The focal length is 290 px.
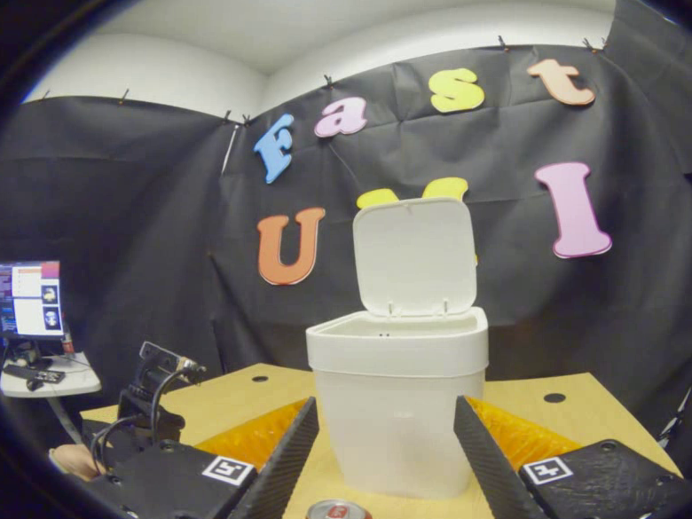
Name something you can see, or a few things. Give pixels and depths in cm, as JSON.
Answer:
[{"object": "lid", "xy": [415, 255], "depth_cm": 43.1}]

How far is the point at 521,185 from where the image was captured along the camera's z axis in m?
0.640

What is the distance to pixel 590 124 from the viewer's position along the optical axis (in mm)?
504

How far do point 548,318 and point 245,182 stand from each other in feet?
4.215

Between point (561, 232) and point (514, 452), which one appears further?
point (561, 232)

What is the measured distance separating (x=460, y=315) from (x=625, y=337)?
556 millimetres

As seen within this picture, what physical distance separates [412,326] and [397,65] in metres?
1.181

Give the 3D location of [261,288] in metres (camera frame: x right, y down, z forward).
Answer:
(-0.327, 0.121, 1.054)

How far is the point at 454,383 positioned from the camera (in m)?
0.222

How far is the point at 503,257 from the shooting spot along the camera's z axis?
649 millimetres

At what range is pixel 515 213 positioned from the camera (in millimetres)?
641

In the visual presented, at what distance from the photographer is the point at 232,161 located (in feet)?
4.169

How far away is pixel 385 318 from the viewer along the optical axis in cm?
44.5

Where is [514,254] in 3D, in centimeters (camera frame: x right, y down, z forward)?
(42.3, -2.2, 63.3)

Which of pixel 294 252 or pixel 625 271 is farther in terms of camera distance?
pixel 294 252

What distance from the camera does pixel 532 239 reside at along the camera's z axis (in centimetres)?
60.8

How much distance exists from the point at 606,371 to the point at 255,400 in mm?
964

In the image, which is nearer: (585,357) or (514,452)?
(514,452)
